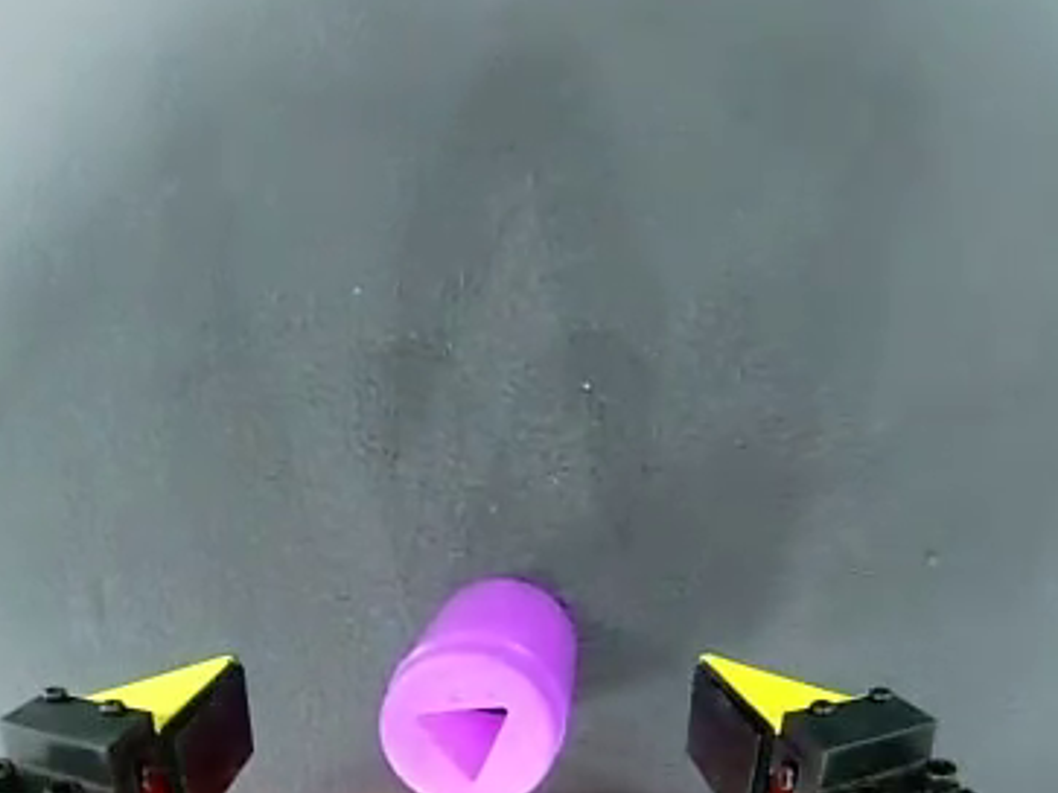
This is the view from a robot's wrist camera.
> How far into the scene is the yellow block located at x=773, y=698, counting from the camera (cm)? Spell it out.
eight centimetres
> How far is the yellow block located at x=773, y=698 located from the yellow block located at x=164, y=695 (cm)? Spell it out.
nine centimetres
